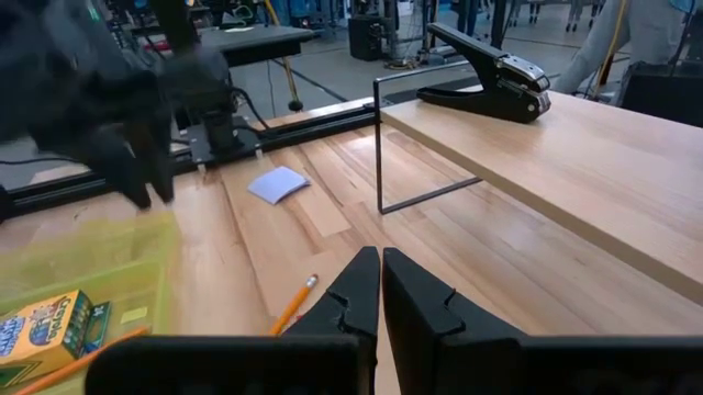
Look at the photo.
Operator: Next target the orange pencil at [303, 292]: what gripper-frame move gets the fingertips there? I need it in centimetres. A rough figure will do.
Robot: left by 6cm, then down by 16cm, then forward by 22cm
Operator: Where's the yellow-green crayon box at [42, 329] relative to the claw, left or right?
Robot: left
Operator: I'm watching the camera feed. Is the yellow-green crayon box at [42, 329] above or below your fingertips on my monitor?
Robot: below
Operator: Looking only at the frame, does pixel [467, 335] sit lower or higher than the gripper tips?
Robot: lower
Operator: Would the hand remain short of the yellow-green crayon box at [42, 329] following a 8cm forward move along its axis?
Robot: yep
